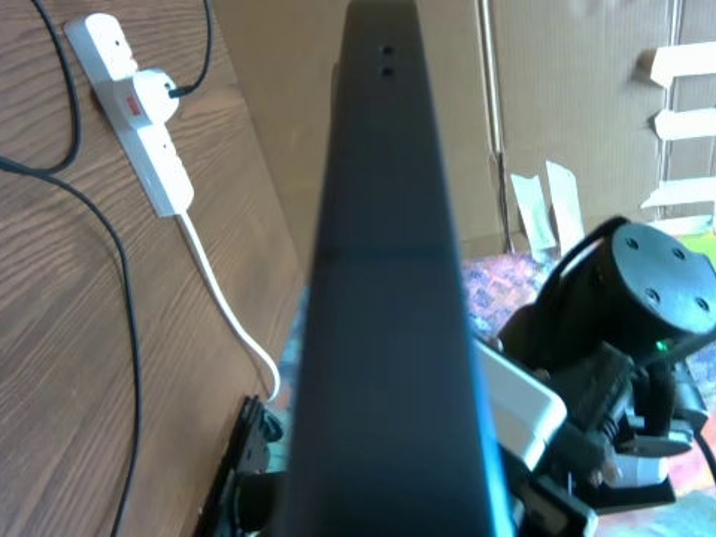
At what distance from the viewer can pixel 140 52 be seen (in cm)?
58.6

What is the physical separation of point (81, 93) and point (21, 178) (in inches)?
4.95

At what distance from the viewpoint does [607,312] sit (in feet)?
0.654

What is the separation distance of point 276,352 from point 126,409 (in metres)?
0.370

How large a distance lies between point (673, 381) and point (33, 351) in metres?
0.430

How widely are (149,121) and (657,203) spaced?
88.9cm

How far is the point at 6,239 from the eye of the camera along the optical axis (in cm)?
37.1

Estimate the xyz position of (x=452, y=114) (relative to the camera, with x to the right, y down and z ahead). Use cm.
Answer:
(16.9, -27.3, 84.9)

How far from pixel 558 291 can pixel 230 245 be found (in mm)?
576

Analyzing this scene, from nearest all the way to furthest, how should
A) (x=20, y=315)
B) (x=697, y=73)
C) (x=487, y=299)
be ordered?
(x=20, y=315) → (x=697, y=73) → (x=487, y=299)

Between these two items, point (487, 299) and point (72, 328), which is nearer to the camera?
point (72, 328)

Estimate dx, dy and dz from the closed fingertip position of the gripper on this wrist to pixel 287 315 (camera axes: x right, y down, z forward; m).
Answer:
(-0.134, 0.053, 0.812)

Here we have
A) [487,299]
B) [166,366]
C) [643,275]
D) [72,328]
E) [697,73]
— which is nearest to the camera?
[643,275]

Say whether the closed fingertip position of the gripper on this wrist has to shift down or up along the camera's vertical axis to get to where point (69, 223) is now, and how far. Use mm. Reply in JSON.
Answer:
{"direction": "up", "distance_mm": 73}

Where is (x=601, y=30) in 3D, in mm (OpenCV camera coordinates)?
(399, -389, 763)

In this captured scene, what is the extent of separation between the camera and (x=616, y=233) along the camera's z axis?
0.205 m

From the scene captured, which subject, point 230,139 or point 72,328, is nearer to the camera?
point 72,328

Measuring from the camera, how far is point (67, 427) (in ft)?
1.294

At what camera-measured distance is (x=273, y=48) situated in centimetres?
82.7

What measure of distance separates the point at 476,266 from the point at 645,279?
815 mm

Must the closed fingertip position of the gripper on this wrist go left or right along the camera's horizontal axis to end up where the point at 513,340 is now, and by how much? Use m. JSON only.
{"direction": "right", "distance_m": 0.080}

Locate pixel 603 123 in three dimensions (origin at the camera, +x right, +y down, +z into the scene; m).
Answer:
(0.438, -0.259, 0.834)

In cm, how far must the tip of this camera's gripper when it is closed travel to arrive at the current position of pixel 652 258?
17.1

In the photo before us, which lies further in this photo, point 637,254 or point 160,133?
point 160,133

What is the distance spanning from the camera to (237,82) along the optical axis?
2.812 feet

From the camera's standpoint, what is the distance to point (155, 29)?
0.625 m

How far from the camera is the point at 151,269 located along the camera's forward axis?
1.749 feet
